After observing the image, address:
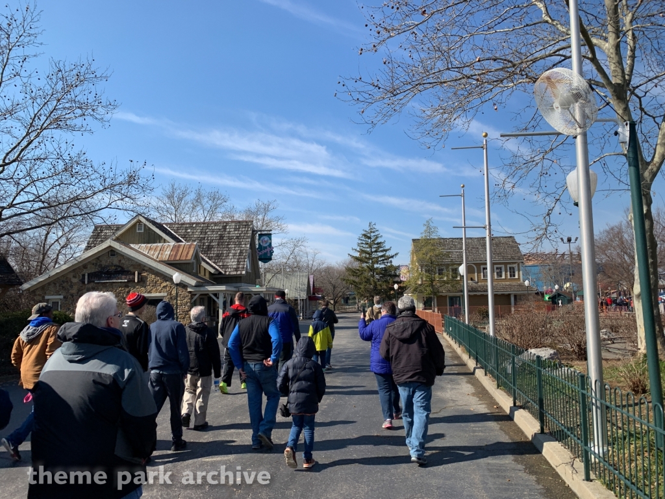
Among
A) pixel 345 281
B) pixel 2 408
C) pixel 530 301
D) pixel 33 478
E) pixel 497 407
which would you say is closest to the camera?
pixel 33 478

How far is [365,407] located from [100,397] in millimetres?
6612

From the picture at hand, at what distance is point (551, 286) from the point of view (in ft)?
243

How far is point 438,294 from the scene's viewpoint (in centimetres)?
5009

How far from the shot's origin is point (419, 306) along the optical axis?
58344mm

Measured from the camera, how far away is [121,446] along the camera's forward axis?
2910 mm

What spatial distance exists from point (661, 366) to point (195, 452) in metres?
7.87

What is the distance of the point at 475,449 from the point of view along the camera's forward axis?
642cm

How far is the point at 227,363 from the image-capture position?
958cm

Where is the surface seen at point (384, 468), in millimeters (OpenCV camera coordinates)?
(572, 2399, 5719)

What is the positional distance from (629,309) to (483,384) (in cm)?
3708

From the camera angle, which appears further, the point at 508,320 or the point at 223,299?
the point at 223,299

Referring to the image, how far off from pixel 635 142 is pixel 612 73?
16.8 ft

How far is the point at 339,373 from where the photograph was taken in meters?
13.2

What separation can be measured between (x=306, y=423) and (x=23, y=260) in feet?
109

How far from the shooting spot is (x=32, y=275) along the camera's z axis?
3394 centimetres

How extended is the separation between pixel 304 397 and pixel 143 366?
7.56ft

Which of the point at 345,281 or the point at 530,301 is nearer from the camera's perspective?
the point at 530,301

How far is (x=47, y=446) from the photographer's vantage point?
2.82 metres

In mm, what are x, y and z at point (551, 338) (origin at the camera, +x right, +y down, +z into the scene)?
(6086, 2479, 14508)

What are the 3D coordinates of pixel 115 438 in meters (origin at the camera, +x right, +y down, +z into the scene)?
(-1.20, 1.04, 2.89)

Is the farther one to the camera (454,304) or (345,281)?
(345,281)

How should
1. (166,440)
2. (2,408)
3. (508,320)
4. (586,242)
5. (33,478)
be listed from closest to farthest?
(33,478) → (2,408) → (586,242) → (166,440) → (508,320)
